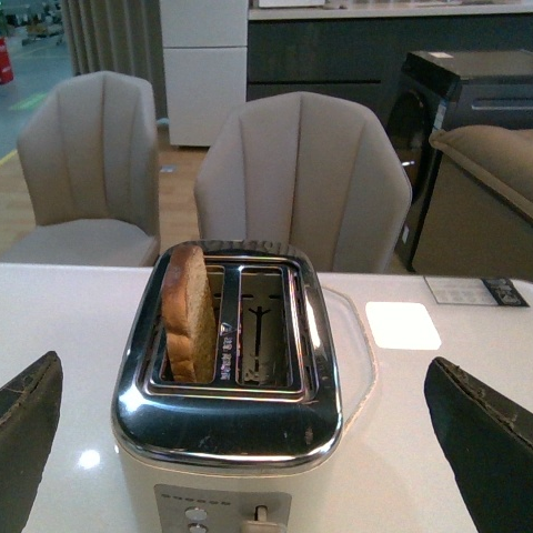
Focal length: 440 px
The bread at pixel (187, 314), left or right of the fingertips, and how much?

2.3 cm to the left

How much higher or lower than the tool line is the toaster at pixel (229, 445), as seen by the wrist camera?

15.2 cm down

4 cm forward along the gripper axis — would that still leave it short of the toaster at pixel (229, 445)?

yes

